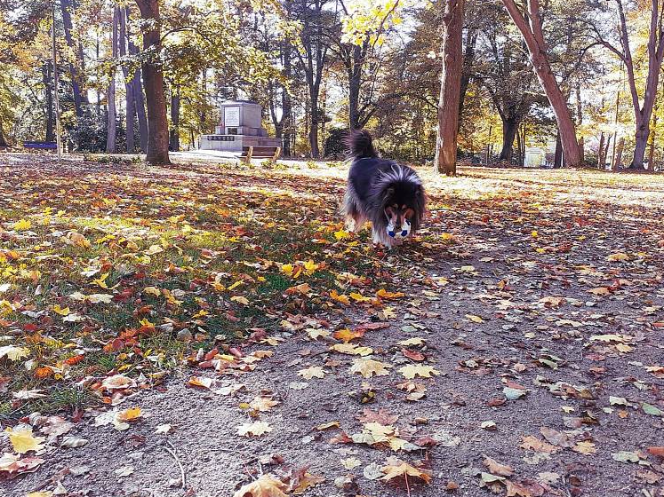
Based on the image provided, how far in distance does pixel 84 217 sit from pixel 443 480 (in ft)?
18.7

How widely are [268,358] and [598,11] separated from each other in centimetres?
2916

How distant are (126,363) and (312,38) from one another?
31.2 m

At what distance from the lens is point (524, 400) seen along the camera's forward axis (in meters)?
2.88

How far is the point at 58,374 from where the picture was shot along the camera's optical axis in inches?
115

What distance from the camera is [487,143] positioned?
4062cm

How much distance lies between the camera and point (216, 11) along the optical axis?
53.4 ft

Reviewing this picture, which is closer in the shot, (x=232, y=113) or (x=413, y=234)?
(x=413, y=234)

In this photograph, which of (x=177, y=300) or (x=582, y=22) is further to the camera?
(x=582, y=22)

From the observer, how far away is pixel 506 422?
2.65 metres

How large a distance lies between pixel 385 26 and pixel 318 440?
33.7 ft

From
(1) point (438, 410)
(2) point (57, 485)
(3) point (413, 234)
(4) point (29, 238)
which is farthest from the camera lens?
(3) point (413, 234)

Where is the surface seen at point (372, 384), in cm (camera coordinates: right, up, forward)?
(25, -83, 303)

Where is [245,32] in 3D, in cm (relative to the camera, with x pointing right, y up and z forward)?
(-539, 1355, 3100)

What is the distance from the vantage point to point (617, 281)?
16.6 ft

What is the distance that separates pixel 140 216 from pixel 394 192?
347 cm

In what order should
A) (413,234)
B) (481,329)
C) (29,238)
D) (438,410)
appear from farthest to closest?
(413,234)
(29,238)
(481,329)
(438,410)

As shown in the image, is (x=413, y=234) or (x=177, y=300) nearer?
(x=177, y=300)

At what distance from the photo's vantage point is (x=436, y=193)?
11132 mm

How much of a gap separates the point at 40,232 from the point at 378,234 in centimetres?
376

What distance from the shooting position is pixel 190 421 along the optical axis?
2.64 metres

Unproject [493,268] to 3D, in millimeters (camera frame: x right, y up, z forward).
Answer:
(1831, -225, 5593)

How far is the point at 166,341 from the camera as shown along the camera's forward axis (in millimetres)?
3425
